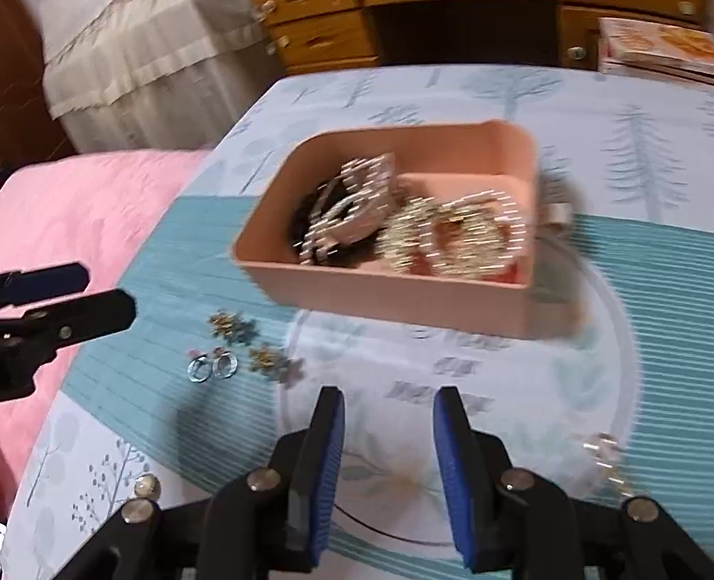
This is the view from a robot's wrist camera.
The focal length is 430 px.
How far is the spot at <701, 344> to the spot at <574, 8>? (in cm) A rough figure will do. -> 88
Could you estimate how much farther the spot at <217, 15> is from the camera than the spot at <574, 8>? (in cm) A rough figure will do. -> 36
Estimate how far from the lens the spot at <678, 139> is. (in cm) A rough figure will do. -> 25
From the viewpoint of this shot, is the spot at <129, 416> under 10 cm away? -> no
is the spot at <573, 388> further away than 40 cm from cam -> no
